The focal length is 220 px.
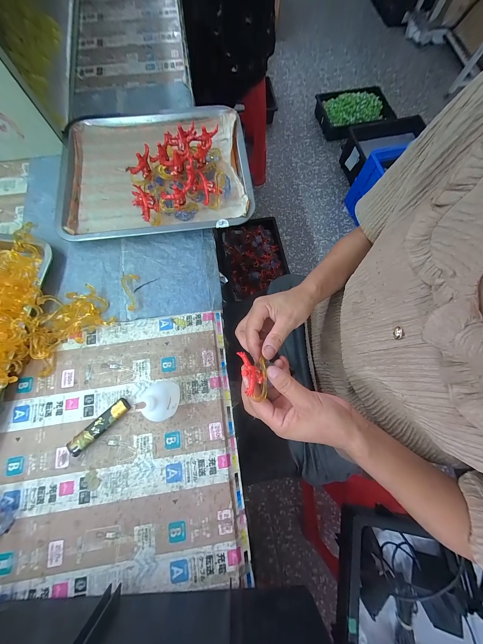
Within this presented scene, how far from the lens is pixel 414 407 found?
0.705 ft

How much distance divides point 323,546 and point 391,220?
1.131 m

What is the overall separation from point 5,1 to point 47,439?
90.9cm

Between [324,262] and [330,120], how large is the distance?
1.473 meters

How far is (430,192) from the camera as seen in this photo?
0.219m

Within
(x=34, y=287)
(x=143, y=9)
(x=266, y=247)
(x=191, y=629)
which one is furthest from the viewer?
(x=266, y=247)

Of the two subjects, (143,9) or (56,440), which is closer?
(56,440)

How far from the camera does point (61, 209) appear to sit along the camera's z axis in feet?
1.120

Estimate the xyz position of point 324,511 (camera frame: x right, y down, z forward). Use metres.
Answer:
(0.338, 0.771, 0.881)

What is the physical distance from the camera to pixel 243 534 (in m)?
0.256

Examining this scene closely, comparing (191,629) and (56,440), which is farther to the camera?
(56,440)

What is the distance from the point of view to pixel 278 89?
1.458 m

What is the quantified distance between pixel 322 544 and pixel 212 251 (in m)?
1.127

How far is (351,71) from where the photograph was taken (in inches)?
57.45

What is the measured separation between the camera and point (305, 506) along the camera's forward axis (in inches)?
34.68

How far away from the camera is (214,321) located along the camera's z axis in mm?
324

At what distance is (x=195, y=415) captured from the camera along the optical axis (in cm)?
28.4

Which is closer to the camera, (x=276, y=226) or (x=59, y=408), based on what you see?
(x=59, y=408)

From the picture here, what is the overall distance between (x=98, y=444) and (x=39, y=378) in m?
0.123

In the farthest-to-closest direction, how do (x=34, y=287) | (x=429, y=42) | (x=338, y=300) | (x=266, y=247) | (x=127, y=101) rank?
(x=429, y=42), (x=266, y=247), (x=127, y=101), (x=338, y=300), (x=34, y=287)

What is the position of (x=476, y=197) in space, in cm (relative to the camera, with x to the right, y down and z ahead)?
(18.6, -9.8, 17.1)

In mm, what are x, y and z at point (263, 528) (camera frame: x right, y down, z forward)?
(85, 800, 836)

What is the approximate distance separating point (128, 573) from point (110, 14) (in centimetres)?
106.3
